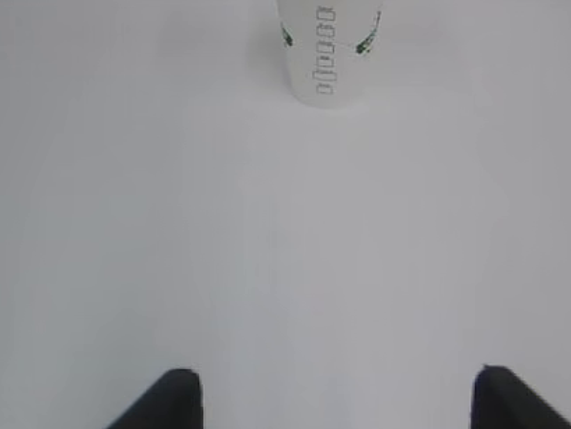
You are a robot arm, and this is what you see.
Input: Does the paper cup near [330, 13] lie beyond 1 m of the camera?
Output: No.
Input: Does pixel [64, 361] lie beyond 0.17 m of the camera?
Output: Yes.
Input: Does pixel [277, 357] lie beyond 0.2 m of the camera?
Output: Yes.
Input: Does pixel [511, 91] lie beyond 0.3 m of the camera?
Output: Yes.
Input: Does pixel [266, 316] lie beyond 0.2 m of the camera?
Output: Yes.
Input: Does pixel [45, 151] lie beyond 0.2 m of the camera?
Output: Yes.
